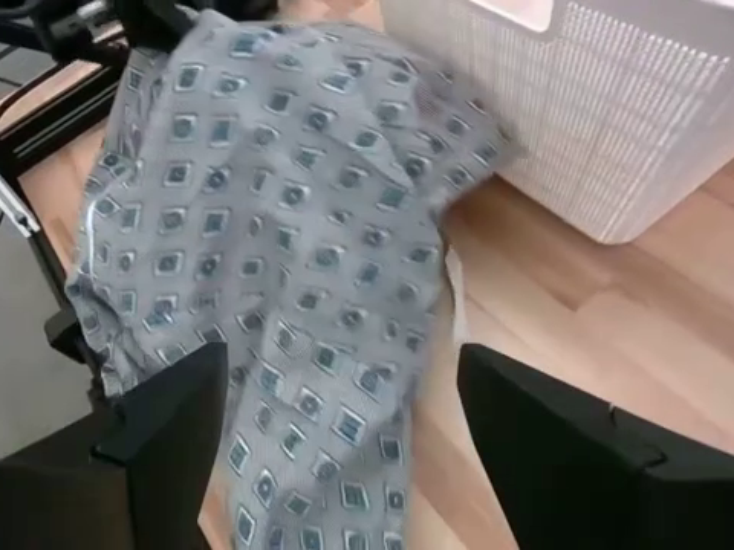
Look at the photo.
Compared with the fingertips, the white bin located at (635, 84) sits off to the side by 17.7 centimetres right.
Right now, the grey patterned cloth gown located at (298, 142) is 25.3 centimetres from the gripper tips.
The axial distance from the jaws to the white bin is 19.9 centimetres.
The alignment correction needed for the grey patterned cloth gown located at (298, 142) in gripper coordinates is 1.0 centimetres left and 2.3 centimetres up.
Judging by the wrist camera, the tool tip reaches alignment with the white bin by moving up.
